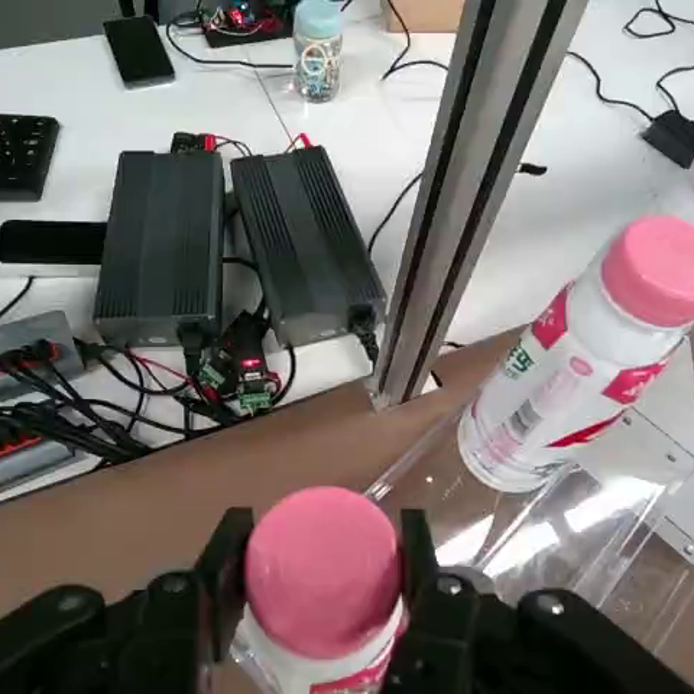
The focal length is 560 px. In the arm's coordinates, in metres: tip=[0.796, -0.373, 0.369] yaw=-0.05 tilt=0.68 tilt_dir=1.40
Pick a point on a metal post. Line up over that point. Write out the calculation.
Metal post: at (473, 174)
Where the gripper would land: (328, 536)
Error right in the image: about 0.073 m
Error up in the image: about 0.205 m
Image right, in the arm's axes = (cos(yaw), sin(yaw)) = (cos(-0.05), sin(-0.05)) = (0.999, -0.050)
Image up, in the arm's axes = (-sin(yaw), cos(yaw)) = (0.050, 0.999)
Move = error right * image right + error up * image up = 0.073 * (0.999, -0.050) + 0.205 * (0.050, 0.999) = (0.083, 0.201) m
New position = tip + move = (0.796, -0.373) + (0.083, 0.201) = (0.879, -0.172) m
Length of the move = sqrt(0.083^2 + 0.201^2) = 0.217 m
Lined up to begin with (within 0.02 m)? 0.217 >= 0.02, so no
